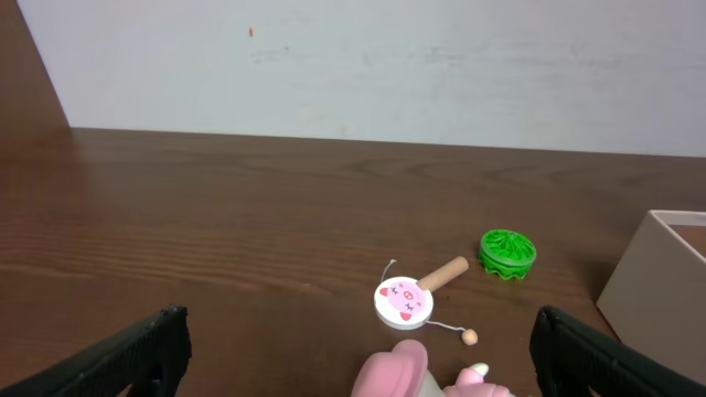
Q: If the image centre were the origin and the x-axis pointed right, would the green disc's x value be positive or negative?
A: positive
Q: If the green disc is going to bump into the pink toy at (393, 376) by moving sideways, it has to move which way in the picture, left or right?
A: left
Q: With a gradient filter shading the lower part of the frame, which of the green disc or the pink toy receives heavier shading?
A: the pink toy
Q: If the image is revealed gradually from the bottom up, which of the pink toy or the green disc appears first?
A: the pink toy
